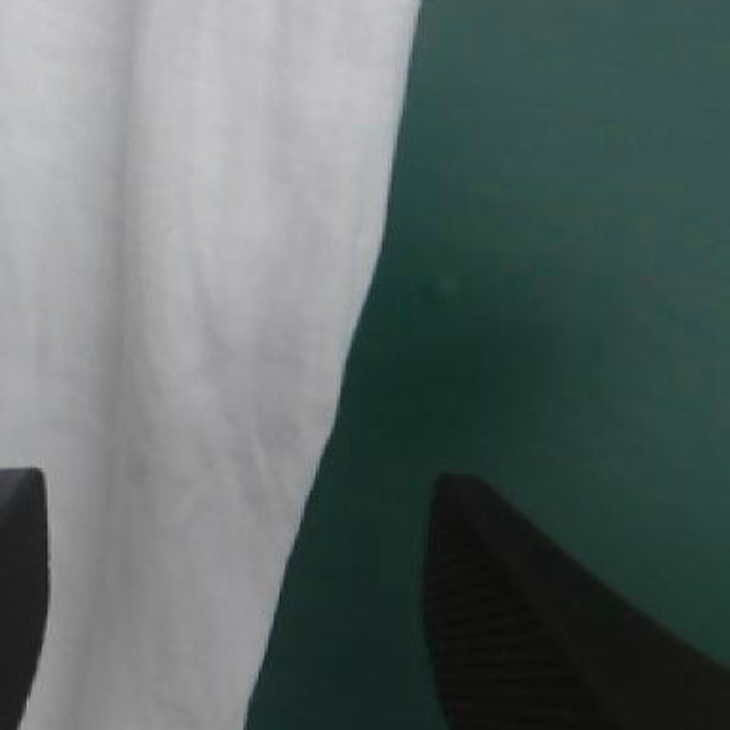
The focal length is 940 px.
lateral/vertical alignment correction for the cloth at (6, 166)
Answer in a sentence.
The horizontal and vertical correction to target the cloth at (6, 166) is 40 mm to the left and 36 mm up.
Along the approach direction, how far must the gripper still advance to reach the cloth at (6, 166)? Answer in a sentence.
The forward offset of the cloth at (6, 166) from the gripper's fingertips along the gripper's axis is 59 mm.
